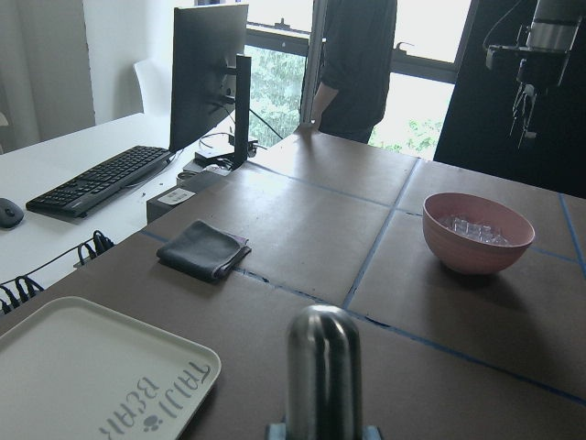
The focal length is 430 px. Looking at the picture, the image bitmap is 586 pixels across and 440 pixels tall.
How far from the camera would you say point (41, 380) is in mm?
485

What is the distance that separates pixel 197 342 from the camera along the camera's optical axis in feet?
1.862

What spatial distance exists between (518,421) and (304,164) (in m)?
0.807

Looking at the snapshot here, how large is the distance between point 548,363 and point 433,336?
0.163 m

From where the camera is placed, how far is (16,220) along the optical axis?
93.6 cm

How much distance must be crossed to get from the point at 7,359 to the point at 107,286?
0.167m

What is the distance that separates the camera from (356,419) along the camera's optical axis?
127 mm

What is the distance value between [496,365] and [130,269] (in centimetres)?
56.7

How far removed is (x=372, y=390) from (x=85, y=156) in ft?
3.687

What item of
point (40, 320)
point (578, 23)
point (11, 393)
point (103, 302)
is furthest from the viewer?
point (578, 23)

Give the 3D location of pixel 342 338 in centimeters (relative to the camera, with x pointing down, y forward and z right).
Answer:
(3.5, 12.9, 1.5)

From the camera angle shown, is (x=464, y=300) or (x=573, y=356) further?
(x=464, y=300)

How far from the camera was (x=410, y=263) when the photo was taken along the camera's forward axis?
0.798 meters

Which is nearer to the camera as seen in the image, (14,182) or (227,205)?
(227,205)

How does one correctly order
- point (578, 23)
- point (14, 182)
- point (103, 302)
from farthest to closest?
point (14, 182), point (578, 23), point (103, 302)

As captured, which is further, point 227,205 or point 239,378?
point 227,205

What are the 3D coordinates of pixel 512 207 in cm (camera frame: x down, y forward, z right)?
(-3.8, 108.2, 55.6)

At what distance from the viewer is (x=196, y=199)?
3.015 ft

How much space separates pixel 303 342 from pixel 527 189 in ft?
4.162

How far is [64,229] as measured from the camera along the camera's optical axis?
944 mm

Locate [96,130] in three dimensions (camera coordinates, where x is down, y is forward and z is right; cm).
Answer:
(-32.0, 148.6, -68.7)

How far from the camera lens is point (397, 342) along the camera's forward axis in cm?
61.3

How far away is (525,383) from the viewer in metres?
0.573
